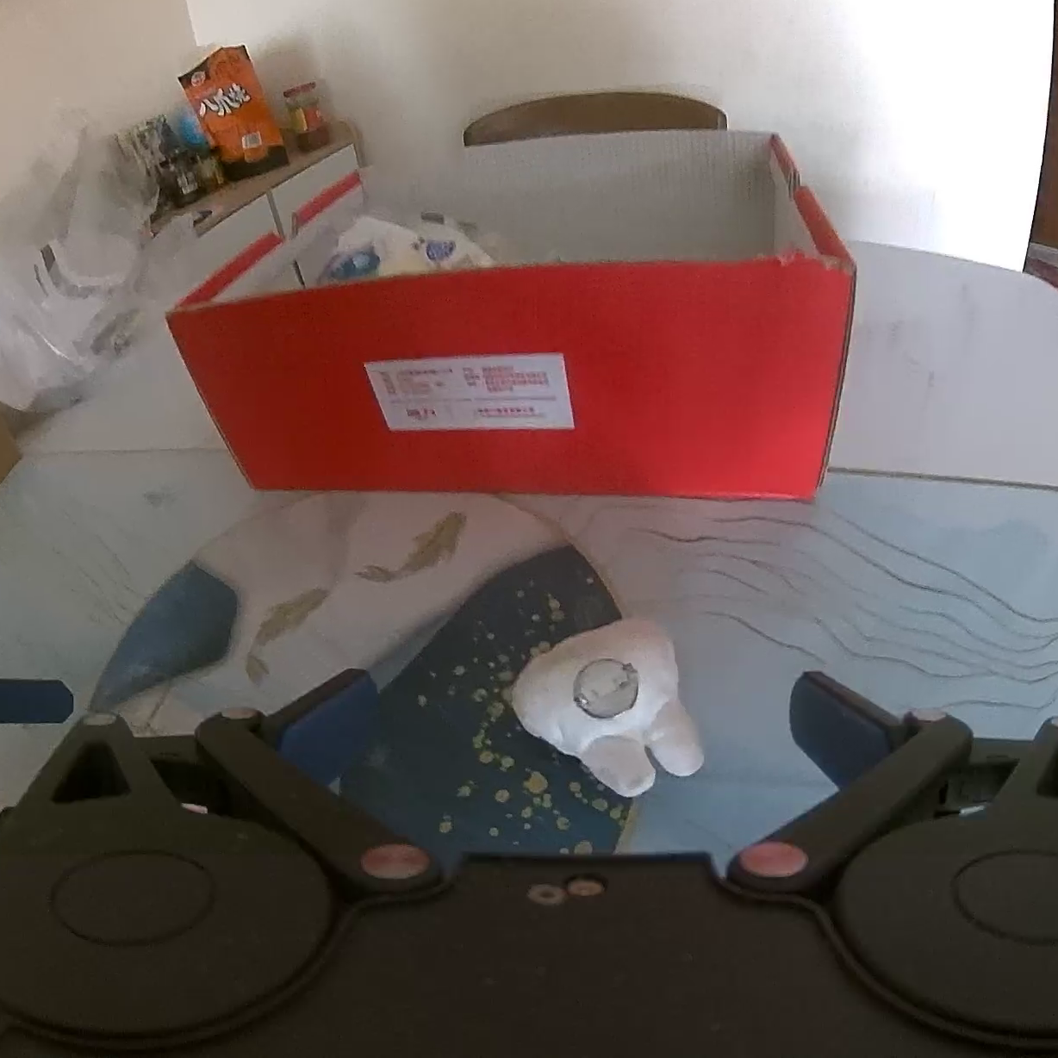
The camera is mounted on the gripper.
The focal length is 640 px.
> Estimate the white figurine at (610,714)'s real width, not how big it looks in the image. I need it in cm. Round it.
Approx. 4 centimeters.
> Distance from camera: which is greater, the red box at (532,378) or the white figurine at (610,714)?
The red box.
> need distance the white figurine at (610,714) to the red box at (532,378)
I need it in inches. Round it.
Approx. 5 inches.
